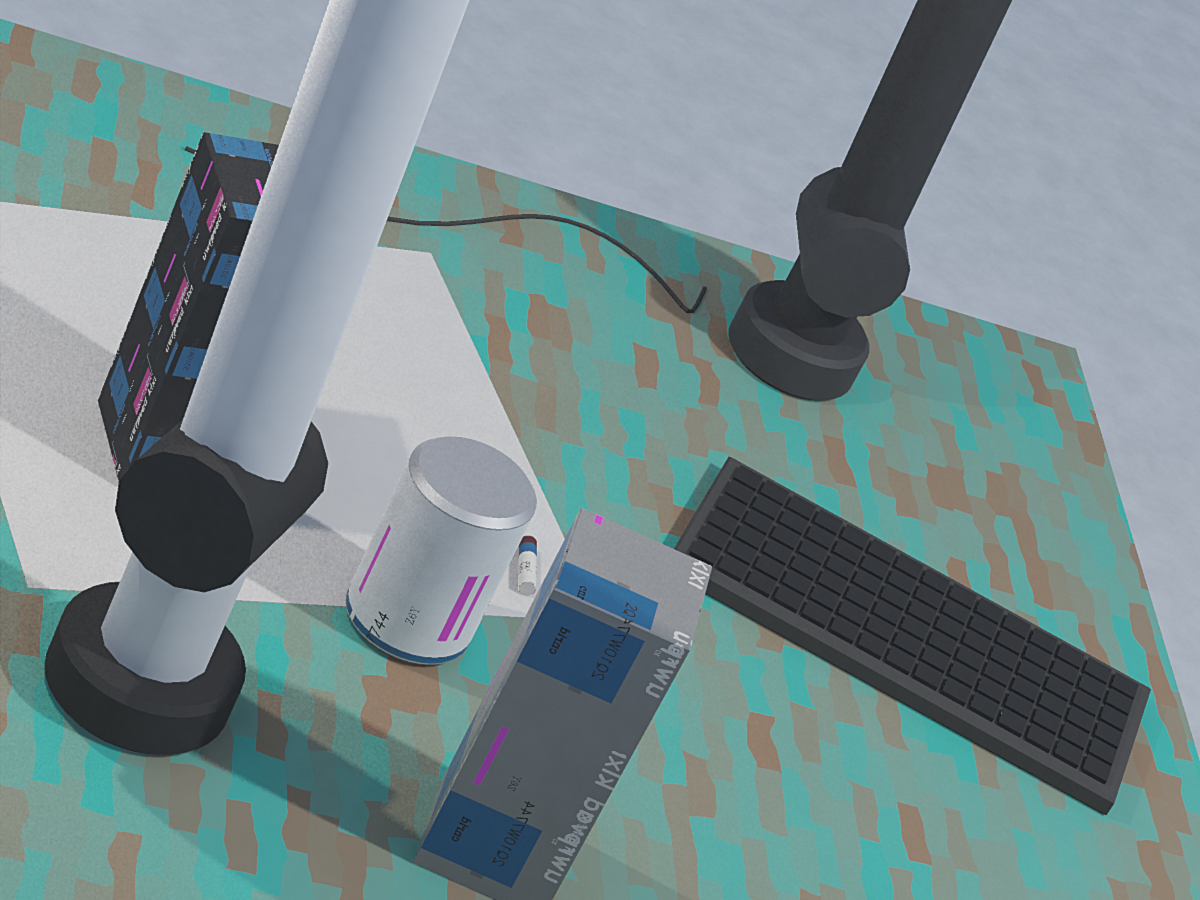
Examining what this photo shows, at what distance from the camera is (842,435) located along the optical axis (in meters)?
2.205

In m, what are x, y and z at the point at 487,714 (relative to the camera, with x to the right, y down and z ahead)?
(-0.056, 0.132, 1.678)

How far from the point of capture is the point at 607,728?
1.658m

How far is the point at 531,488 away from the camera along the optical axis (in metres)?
1.827

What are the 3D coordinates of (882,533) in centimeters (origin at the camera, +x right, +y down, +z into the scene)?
(17.9, 5.3, 213.4)

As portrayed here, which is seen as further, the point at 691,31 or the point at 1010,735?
the point at 691,31

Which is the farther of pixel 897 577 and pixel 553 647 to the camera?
pixel 897 577

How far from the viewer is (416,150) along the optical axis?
2272 millimetres

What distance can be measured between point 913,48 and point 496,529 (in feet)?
1.601

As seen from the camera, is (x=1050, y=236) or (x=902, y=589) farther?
(x=1050, y=236)

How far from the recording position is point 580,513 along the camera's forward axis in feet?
5.495

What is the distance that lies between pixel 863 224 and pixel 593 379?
0.199 m

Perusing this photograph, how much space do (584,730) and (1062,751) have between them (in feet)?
1.447

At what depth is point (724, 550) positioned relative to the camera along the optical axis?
2.026m

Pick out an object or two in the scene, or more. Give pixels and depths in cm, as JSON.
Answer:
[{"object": "battery", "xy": [527, 565], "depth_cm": 194.3}, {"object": "can", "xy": [440, 550], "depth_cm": 179.9}]

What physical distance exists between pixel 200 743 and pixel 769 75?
9.726 feet

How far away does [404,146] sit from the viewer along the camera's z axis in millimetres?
1535

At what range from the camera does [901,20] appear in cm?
487.5
